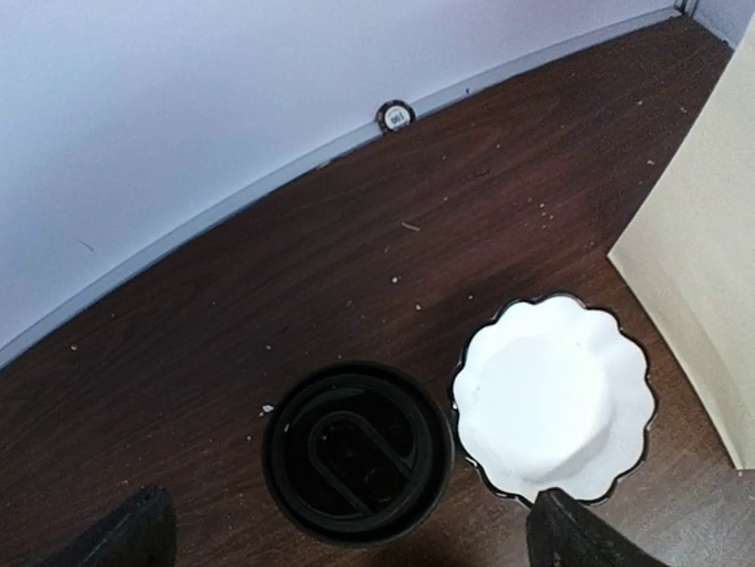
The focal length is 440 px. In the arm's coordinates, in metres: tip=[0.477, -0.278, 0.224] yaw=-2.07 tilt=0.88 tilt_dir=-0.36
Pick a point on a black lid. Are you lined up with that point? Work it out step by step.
Black lid: pixel (357, 447)
Spot straight below the gripper: (386, 505)
Gap right in the image ≈ -0.013 m
Gap up in the image ≈ 0.025 m
Image right, in the arm's axes = (cos(yaw), sin(yaw)) = (cos(-2.07), sin(-2.07)) = (-0.479, -0.878)
Image up, in the arm's axes = (-sin(yaw), cos(yaw)) = (0.878, -0.479)
Move = gap right · image right + gap up · image up = -0.013 · (-0.479, -0.878) + 0.025 · (0.878, -0.479) = (0.028, -0.001) m
Goal = tip + move = (0.477, -0.278) + (0.028, -0.001) = (0.505, -0.279) m
Distance to move = √(0.028² + (-0.001)²) = 0.028 m
Lined up (within 0.02 m)? 0.028 ≥ 0.02, so no
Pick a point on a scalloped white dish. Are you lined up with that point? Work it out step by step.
Scalloped white dish: pixel (555, 402)
Spot straight below the gripper: (386, 505)
Gap right in the image ≈ 0.109 m
Gap up in the image ≈ 0.057 m
Image right, in the arm's axes = (cos(yaw), sin(yaw)) = (cos(-2.07), sin(-2.07)) = (-0.479, -0.878)
Image up, in the arm's axes = (-sin(yaw), cos(yaw)) = (0.878, -0.479)
Move = gap right · image right + gap up · image up = 0.109 · (-0.479, -0.878) + 0.057 · (0.878, -0.479) = (-0.002, -0.123) m
Goal = tip + move = (0.477, -0.278) + (-0.002, -0.123) = (0.475, -0.401) m
Distance to move = √((-0.002)² + (-0.123)²) = 0.123 m
Lined up (within 0.02 m)? 0.123 ≥ 0.02, so no
